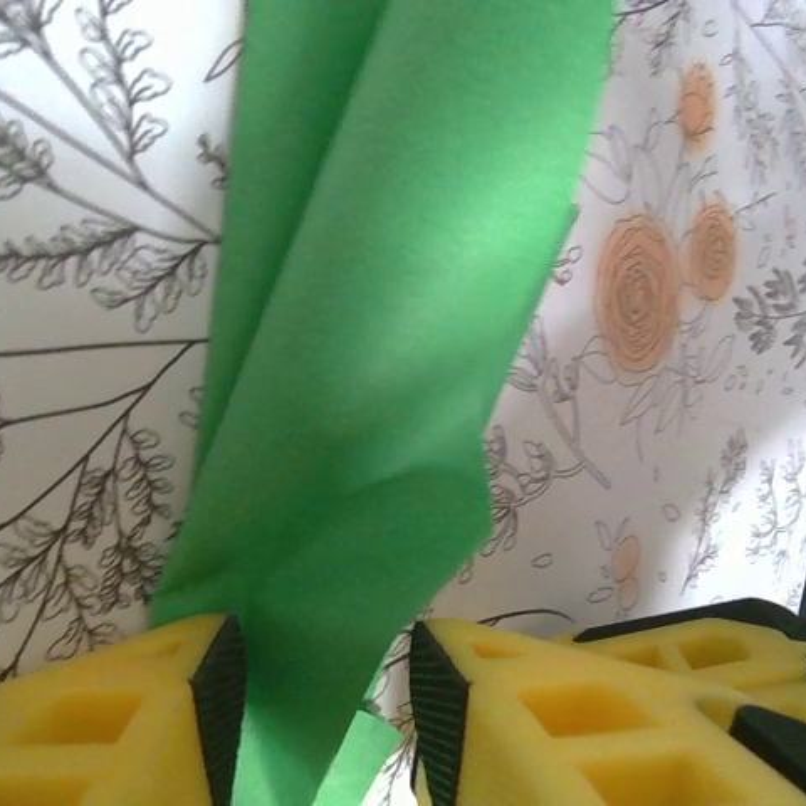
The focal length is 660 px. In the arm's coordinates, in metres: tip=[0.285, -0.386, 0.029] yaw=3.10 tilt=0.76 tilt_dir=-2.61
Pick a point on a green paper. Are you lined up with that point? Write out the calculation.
Green paper: at (338, 504)
Going straight down, the gripper lands at: (347, 643)
Offset right in the image ≈ 0.000 m
Offset up in the image ≈ 0.020 m
Image right, in the arm's axes = (cos(yaw), sin(yaw)) = (cos(3.10), sin(3.10)) = (-0.999, 0.042)
Image up, in the arm's axes = (-sin(yaw), cos(yaw)) = (-0.042, -0.999)
Move = offset right × image right + offset up × image up = 0.000 × (-0.999, 0.042) + 0.020 × (-0.042, -0.999) = (-0.001, -0.020) m
Goal = tip + move = (0.285, -0.386) + (-0.001, -0.020) = (0.284, -0.406) m
Distance to move = √((-0.001)² + (-0.020)²) = 0.02002 m
Lined up (within 0.02 m)? 0.02002 ≥ 0.02, so no
